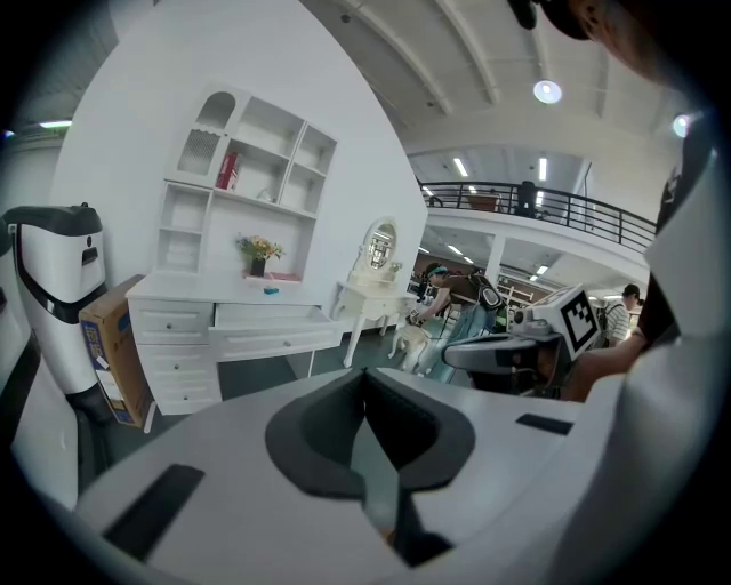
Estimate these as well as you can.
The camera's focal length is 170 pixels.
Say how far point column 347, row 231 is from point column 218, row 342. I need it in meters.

1.49 meters.

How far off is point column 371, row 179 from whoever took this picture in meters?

1.71 meters.

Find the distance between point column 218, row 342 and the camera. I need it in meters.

0.49 meters.

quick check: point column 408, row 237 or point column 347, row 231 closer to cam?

Point column 347, row 231.

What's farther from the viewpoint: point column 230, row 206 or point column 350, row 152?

Point column 350, row 152.

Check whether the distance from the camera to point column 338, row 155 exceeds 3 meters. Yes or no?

No.

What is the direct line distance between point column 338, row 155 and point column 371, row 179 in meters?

0.47 meters.

